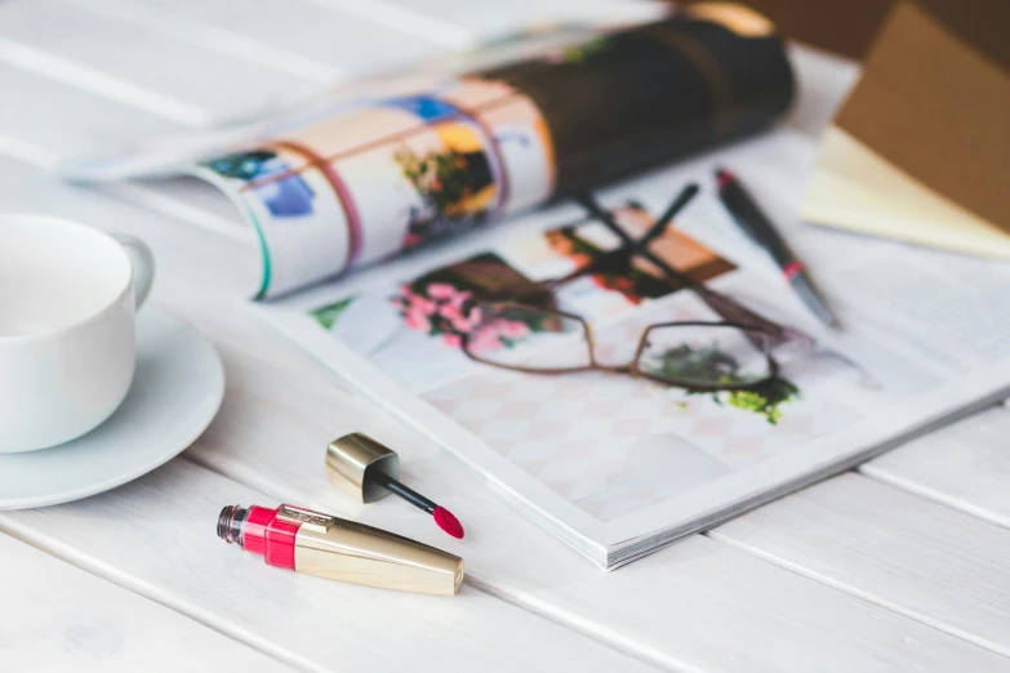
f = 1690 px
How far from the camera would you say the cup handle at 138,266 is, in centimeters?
It's about 61.6 cm away.
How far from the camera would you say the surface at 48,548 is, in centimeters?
It's about 56.3 cm away.
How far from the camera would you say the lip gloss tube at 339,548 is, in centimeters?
It's about 55.4 cm away.
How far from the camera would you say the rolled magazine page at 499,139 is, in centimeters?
It's about 74.0 cm away.
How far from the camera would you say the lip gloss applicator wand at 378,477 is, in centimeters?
It's about 58.9 cm away.
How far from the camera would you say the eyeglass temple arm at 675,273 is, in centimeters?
It's about 71.9 cm away.
